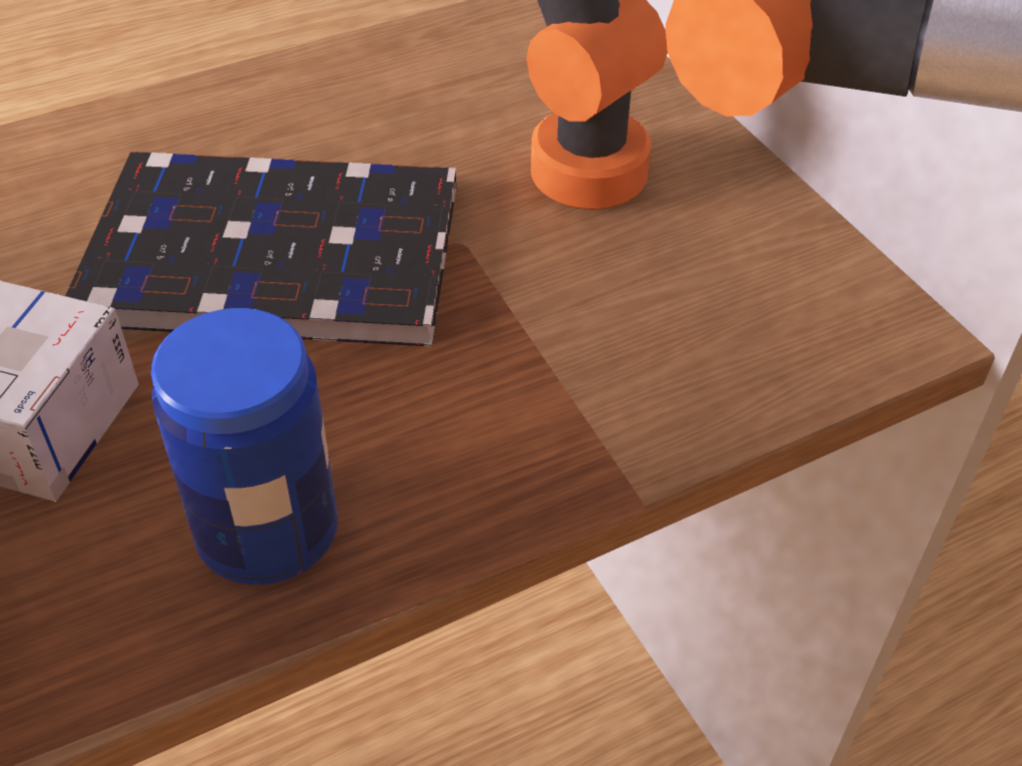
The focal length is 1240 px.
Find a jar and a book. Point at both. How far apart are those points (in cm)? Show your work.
Jar: at (247, 444), depth ~ 58.5 cm
Book: at (273, 244), depth ~ 83.5 cm
Difference in the image plane ~ 12.7 cm
Depth difference = 83.5 - 58.5 = 25.0 cm
Total distance = sqrt(difference in the image plane**2 + depth difference**2) = sqrt(12.7**2 + 25.0**2) = 28.0 cm
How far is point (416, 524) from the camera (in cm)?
70.3
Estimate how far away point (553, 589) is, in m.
1.611
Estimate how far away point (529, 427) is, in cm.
75.3
